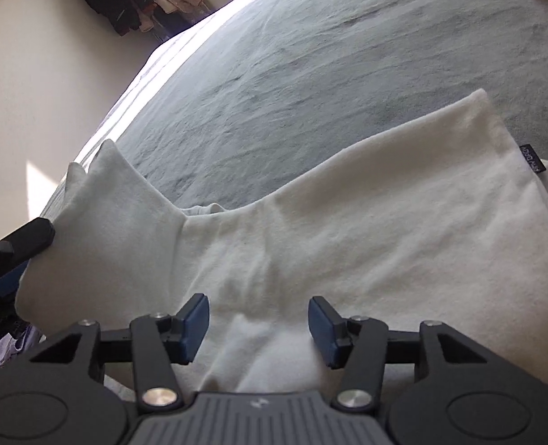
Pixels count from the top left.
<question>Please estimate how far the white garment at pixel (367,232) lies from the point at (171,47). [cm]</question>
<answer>Close to 160.8 cm.</answer>
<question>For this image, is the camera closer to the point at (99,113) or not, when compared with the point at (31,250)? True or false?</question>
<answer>false</answer>
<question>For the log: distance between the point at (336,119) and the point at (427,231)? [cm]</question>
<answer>Close to 16.6 cm.</answer>
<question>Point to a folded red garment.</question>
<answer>I'd need a view that shows the folded red garment, and this one doesn't.</answer>
